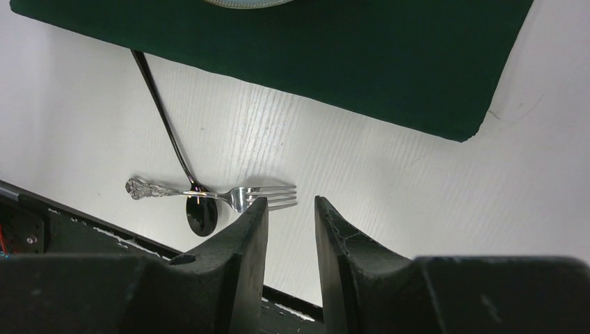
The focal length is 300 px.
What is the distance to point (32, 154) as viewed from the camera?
36.8 cm

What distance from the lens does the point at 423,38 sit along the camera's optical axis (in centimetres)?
23.3

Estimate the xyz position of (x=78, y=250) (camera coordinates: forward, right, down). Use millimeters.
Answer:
(389, -281, 108)

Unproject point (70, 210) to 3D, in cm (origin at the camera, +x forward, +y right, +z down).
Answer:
(38.4, -28.7, 5.5)

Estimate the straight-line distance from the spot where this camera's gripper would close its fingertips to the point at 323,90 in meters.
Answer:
0.14

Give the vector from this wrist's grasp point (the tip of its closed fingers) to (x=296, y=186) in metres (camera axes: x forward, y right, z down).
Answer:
(0.149, 0.004, 0.002)

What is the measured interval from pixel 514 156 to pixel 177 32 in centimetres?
31.5

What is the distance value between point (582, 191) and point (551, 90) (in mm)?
87

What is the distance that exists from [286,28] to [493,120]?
188mm

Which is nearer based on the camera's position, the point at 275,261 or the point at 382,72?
the point at 382,72

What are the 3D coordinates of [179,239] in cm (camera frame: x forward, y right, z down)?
(34.9, -13.3, 8.3)

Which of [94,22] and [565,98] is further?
[94,22]

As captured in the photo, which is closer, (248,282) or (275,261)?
(248,282)

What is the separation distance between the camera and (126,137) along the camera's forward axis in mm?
330

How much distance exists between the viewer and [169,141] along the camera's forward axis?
31.9 cm

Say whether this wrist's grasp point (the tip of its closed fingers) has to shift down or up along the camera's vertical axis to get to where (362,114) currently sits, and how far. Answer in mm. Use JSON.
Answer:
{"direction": "up", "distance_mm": 63}

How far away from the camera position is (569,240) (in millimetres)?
253

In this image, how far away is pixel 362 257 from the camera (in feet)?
0.24

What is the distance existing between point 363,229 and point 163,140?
228mm

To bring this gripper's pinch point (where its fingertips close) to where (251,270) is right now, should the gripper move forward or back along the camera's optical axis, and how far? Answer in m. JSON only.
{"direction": "back", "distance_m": 0.059}

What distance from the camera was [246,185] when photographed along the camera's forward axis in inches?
12.29

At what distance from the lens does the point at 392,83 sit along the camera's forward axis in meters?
0.24

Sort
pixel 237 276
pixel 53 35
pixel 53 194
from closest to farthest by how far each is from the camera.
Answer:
pixel 237 276
pixel 53 35
pixel 53 194

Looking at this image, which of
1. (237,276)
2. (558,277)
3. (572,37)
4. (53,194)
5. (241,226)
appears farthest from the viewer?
(53,194)

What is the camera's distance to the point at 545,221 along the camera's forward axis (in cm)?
25.3

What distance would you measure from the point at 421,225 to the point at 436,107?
10.9cm

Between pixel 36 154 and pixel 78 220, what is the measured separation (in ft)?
0.31
